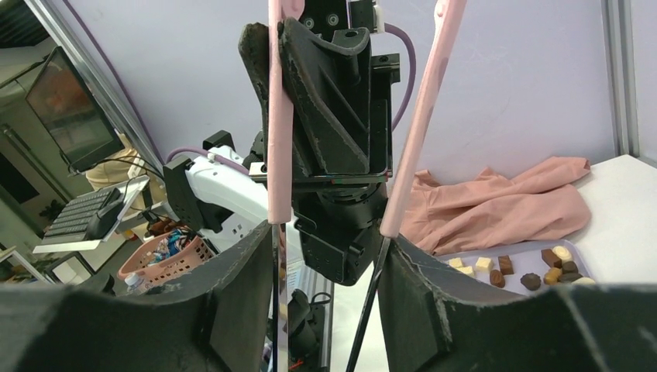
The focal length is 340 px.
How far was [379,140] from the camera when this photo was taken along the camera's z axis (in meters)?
0.175

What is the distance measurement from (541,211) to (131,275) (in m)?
0.990

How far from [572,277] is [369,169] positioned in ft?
1.787

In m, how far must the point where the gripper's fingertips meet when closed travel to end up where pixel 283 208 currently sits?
0.036

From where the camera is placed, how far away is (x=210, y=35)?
0.695 m

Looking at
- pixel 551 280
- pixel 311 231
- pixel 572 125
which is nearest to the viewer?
pixel 311 231

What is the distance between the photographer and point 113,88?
0.751 m

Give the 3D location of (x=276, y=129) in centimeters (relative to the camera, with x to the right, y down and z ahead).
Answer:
(-1.7, -2.0, 11.5)

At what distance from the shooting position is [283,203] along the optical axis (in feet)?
0.387

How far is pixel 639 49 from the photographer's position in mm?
624

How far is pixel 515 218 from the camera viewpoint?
0.635 meters

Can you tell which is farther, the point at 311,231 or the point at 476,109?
the point at 476,109

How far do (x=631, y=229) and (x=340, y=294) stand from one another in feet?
1.793

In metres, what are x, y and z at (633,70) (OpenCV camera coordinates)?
(0.602, -0.229, 0.654)

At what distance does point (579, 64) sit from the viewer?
0.683 m

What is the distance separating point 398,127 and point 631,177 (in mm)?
470

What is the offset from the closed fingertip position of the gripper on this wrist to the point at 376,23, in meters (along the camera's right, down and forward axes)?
(0.037, -0.134, 0.089)

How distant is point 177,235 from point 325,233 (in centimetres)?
92.3

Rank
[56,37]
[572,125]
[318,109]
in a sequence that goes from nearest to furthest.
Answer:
1. [318,109]
2. [56,37]
3. [572,125]

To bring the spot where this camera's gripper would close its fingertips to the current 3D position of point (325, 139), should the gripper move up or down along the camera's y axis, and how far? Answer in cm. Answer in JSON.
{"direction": "up", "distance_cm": 3.7}

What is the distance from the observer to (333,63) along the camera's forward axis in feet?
0.513

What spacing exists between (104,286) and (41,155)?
3.081m

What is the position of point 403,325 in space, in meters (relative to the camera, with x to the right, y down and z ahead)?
(0.020, 0.037, 0.089)

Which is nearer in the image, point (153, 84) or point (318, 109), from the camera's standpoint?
point (318, 109)

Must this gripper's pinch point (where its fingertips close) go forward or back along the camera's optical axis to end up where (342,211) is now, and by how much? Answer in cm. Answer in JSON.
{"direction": "forward", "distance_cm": 11.0}

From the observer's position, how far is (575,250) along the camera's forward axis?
0.576m

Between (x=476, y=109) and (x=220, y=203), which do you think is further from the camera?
(x=476, y=109)
